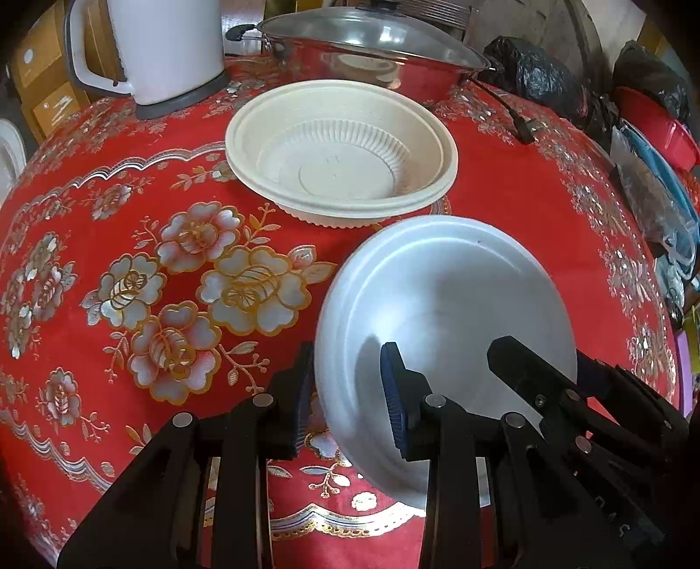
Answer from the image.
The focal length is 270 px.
### Report the depth value at the spot at (542, 299).
Roughly 117 mm from the viewpoint.

### Find a cream bowl. Give the pixel, then the depth in mm.
(341, 152), 195 mm

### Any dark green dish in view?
No.

### Can you see a red cloth?
Yes.

### What's the straight distance from the white plate located at (446, 306) over to the spot at (527, 231)?
It comes to 130 mm.

